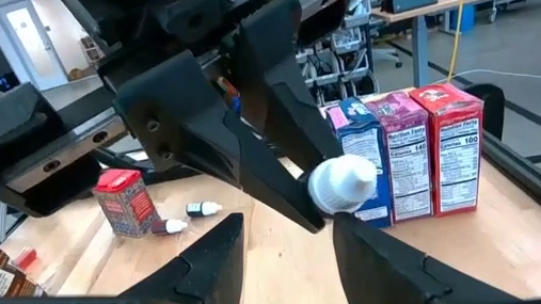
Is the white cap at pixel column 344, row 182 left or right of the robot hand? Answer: Right, that's it.
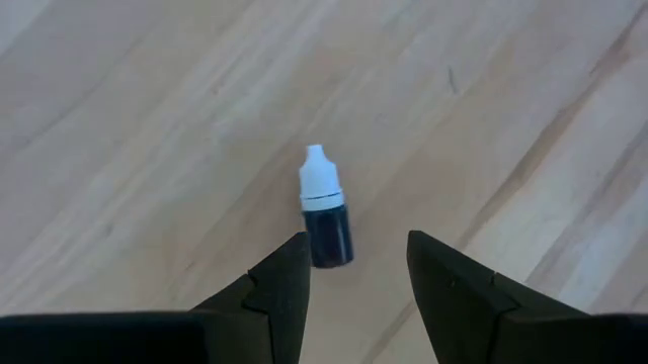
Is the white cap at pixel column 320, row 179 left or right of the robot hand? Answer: Left, that's it.
